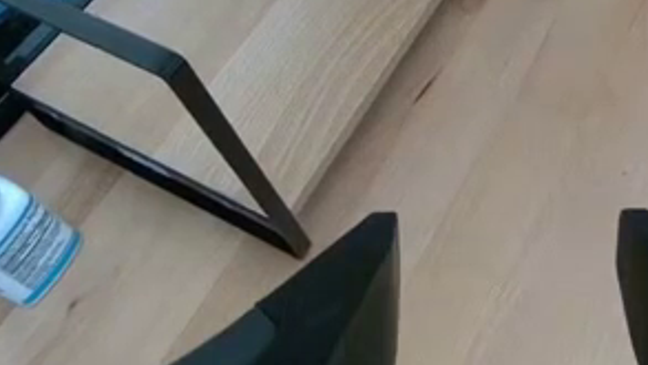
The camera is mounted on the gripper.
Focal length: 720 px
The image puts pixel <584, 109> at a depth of 414 mm.
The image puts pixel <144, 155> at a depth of 415 mm.
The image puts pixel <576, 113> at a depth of 414 mm.
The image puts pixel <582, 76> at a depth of 425 mm.
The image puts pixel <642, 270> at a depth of 91 mm.
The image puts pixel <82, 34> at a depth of 275 mm.
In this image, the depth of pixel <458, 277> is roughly 386 mm.
